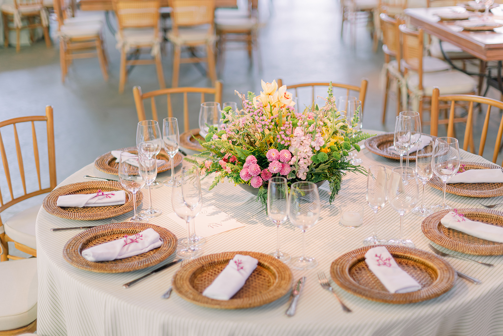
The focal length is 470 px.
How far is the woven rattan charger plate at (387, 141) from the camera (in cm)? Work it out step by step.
Opposite edges: (365, 140), (415, 157)
Real size ≈ 22.8 cm
Apparent size = √((415 − 365)² + (157 − 140)²) = 53 px
Distance = focal length × real size / apparent size = 470 × 22.8 / 53 = 202.2 cm
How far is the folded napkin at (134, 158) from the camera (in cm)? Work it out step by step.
Opposite edges: (111, 153), (165, 164)
Real size ≈ 22.1 cm
Apparent size = √((165 − 111)² + (164 − 153)²) = 55 px
Distance = focal length × real size / apparent size = 470 × 22.1 / 55 = 188.9 cm
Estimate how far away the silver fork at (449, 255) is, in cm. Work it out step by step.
Opposite edges: (428, 245), (492, 266)
Real size ≈ 18.1 cm
Apparent size = √((492 − 428)² + (266 − 245)²) = 67 px
Distance = focal length × real size / apparent size = 470 × 18.1 / 67 = 127.0 cm
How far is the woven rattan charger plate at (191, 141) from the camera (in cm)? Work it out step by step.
Opposite edges: (179, 139), (203, 139)
Real size ≈ 10.9 cm
Apparent size = 203 − 179 = 24 px
Distance = focal length × real size / apparent size = 470 × 10.9 / 24 = 213.5 cm
